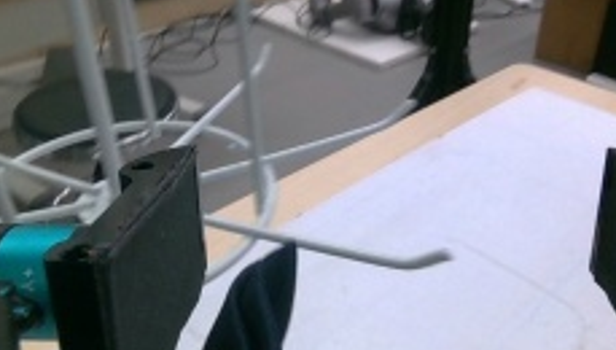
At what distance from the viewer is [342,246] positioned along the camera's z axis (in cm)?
47.8

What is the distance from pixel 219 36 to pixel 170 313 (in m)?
2.626

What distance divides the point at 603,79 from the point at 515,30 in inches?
24.88

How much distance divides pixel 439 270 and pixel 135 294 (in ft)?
1.325

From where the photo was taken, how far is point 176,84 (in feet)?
7.221

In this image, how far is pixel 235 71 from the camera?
229.1 centimetres

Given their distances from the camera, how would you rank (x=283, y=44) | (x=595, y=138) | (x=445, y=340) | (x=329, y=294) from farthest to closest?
(x=283, y=44) > (x=595, y=138) > (x=329, y=294) > (x=445, y=340)

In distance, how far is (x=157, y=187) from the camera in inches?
3.37

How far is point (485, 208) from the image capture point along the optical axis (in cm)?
51.8

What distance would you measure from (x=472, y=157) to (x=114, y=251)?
555 millimetres

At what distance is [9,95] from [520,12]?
236.6 centimetres

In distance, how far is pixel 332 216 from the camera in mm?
514

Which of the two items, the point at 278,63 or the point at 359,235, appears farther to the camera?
the point at 278,63

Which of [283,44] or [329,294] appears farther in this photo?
[283,44]

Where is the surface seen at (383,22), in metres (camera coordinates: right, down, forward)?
(0.328, -0.658, 2.486)

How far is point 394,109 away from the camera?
80.61 inches

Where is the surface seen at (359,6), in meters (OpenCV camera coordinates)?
(0.222, -0.723, 2.472)

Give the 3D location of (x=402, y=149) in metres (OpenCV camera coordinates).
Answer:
(0.101, -0.028, 0.620)

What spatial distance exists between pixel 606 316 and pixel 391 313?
156 millimetres

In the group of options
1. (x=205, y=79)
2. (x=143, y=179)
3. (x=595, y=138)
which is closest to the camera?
(x=143, y=179)

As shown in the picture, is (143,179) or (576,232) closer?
(143,179)

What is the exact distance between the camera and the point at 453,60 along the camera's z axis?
1.560 metres

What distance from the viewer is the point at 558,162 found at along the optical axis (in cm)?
58.3
